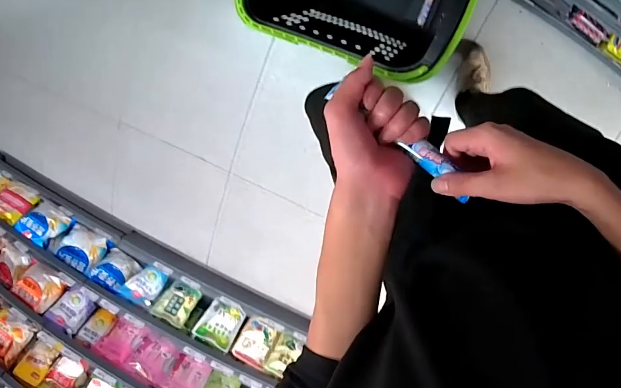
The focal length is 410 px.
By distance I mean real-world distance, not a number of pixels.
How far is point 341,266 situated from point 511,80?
1097mm

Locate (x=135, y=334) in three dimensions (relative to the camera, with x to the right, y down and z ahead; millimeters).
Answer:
(-741, 550, 1509)

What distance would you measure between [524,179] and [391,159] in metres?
0.12

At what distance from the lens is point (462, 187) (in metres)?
0.34

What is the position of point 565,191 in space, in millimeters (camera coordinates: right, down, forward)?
(199, -9, 277)

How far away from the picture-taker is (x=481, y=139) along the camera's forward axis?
0.33 metres

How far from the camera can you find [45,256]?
162.8cm

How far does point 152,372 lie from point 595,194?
5.302 ft

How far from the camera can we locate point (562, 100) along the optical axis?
3.697ft

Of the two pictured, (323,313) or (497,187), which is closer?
(497,187)

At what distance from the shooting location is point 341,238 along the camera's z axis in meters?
0.35

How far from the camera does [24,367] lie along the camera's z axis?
1.19 meters

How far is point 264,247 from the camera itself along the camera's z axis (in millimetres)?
1705

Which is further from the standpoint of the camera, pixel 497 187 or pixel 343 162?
pixel 343 162

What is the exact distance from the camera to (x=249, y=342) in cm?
167.2

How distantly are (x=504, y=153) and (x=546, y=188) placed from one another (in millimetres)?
47

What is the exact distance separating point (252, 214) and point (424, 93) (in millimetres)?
822

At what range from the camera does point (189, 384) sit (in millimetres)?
1456

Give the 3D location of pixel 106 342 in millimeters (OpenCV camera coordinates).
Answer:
(-838, 551, 1406)

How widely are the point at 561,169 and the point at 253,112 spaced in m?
1.31
